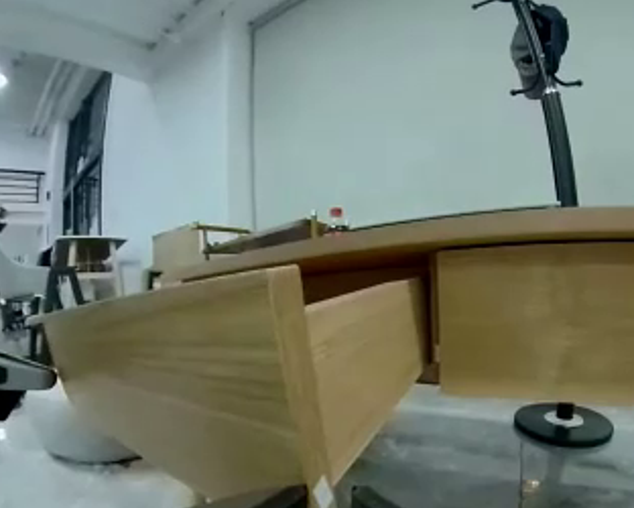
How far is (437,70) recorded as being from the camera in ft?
4.710

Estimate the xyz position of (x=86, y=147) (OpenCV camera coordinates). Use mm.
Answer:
(-3986, -2055, 4823)

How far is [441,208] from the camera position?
54.44 inches

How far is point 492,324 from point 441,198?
4.263 ft

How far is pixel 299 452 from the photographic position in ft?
0.307

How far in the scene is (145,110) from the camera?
2.748 metres

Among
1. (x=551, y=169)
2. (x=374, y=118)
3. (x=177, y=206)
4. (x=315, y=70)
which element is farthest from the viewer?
(x=177, y=206)

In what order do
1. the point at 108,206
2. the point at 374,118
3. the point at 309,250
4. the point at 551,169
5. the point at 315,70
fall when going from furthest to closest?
the point at 108,206
the point at 315,70
the point at 374,118
the point at 551,169
the point at 309,250

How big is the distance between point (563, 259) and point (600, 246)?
0.090 ft

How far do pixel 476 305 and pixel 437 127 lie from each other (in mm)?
1445

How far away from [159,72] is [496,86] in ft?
9.222

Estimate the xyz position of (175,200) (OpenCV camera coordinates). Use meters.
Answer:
(-1.059, -0.436, 2.294)

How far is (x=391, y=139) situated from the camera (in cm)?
155.7

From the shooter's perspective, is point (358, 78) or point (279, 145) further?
point (279, 145)

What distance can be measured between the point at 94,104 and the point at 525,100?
644.7 cm

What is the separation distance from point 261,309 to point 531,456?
81.6 centimetres

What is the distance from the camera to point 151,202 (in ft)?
8.296

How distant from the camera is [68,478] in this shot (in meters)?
0.507

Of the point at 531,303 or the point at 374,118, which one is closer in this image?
the point at 531,303

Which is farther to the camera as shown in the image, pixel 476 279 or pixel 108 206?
pixel 108 206

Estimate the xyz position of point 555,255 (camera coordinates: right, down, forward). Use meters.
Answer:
(0.163, -0.007, 0.182)

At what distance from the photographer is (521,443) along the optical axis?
59.1cm

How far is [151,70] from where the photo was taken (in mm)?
2678
